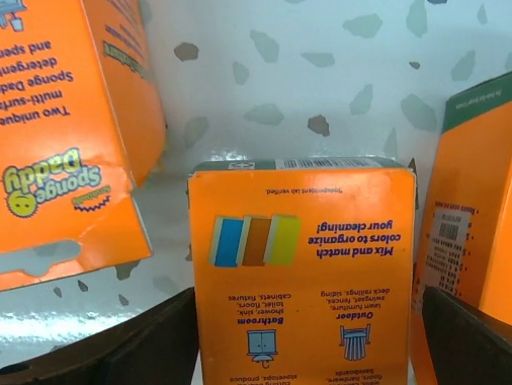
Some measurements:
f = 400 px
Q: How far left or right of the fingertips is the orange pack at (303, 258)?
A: 3 millimeters to the left
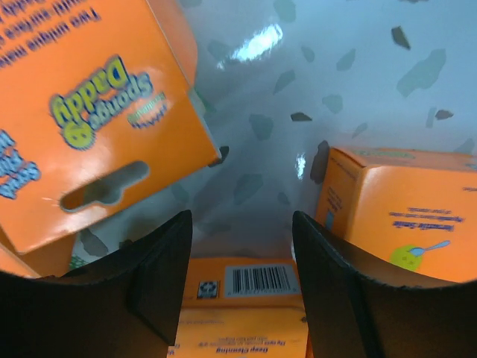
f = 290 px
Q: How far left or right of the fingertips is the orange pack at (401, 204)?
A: 63 millimeters to the right
